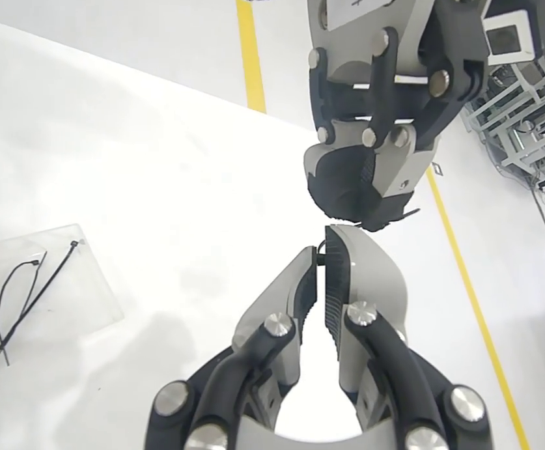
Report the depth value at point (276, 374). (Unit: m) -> ~0.08 m
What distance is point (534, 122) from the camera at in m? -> ~2.90 m
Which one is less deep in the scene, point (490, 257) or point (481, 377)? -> point (481, 377)
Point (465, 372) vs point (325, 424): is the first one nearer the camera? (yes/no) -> no
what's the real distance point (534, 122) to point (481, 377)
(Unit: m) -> ~3.01 m
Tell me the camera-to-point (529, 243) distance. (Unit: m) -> ~2.68 m
